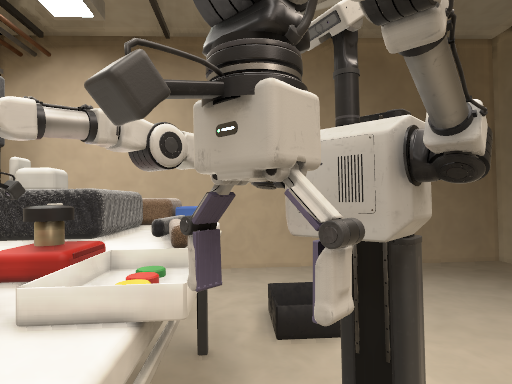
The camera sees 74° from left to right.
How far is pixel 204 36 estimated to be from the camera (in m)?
5.245

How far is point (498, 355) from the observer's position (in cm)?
221.8

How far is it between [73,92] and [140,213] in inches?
158.91

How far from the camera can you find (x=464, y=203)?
5411 millimetres

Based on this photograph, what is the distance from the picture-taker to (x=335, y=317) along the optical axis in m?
0.176

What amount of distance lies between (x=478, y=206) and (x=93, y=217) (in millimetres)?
5792

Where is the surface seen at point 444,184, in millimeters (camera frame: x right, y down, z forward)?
(2974, -118, 5401)

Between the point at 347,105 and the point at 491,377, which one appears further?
the point at 491,377

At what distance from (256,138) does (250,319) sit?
9.844ft

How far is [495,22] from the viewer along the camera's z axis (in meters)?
4.979

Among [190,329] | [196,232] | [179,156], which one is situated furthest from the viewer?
[190,329]

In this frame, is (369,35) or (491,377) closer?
(491,377)

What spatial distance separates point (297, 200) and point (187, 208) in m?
2.065

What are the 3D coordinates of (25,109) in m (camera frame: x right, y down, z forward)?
(-0.342, -0.122, 0.508)

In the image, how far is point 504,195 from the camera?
5292 mm

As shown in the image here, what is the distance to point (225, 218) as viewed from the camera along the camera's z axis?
17.079 feet

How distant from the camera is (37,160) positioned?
5077 mm

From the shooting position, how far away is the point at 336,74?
33.28 inches

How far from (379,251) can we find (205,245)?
2.518 feet

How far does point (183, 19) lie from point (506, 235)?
576.4cm

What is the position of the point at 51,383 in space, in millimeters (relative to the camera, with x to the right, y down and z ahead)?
(-180, 168, 301)

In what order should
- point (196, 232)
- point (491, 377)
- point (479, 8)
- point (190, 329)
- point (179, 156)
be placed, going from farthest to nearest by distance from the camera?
point (479, 8) > point (190, 329) > point (491, 377) > point (179, 156) > point (196, 232)

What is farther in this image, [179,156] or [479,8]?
[479,8]
